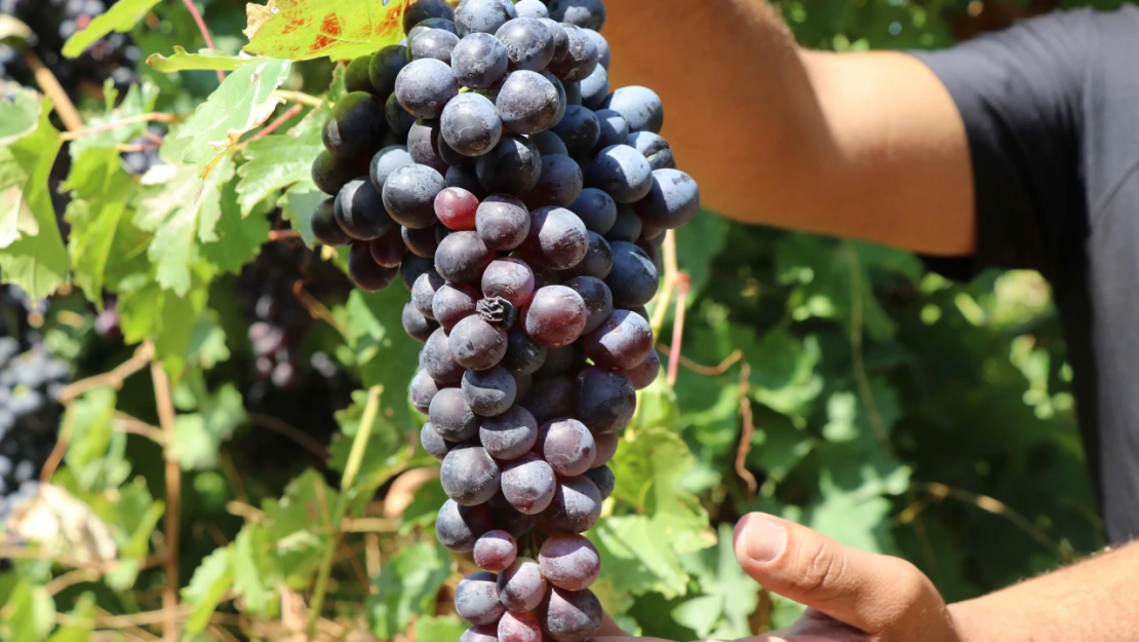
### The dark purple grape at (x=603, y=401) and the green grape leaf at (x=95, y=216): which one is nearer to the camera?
dark purple grape

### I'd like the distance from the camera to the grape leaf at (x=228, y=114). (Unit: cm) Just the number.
41

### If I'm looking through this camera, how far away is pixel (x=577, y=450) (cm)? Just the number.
38

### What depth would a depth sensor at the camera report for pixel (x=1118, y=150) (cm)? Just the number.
71

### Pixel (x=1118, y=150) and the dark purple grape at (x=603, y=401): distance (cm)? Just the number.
46

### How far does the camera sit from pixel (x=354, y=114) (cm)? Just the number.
41

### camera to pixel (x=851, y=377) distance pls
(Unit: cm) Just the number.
81

